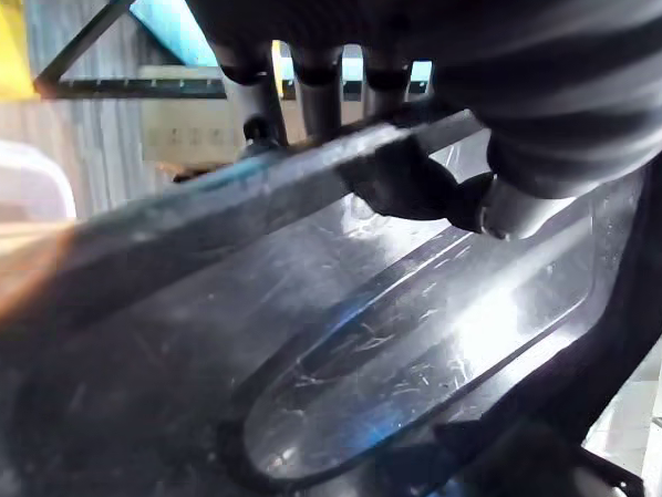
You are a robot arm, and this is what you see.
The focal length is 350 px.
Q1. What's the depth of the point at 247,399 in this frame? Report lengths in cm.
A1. The point at 247,399 sits about 12.2 cm away.

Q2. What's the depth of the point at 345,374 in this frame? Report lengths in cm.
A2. The point at 345,374 sits about 13.3 cm away.

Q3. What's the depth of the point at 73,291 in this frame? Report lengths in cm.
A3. The point at 73,291 sits about 10.3 cm away.

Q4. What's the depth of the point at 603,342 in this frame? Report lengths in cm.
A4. The point at 603,342 sits about 19.7 cm away.

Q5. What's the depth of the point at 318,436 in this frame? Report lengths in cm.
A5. The point at 318,436 sits about 13.5 cm away.

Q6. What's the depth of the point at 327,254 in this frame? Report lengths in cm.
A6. The point at 327,254 sits about 11.5 cm away.

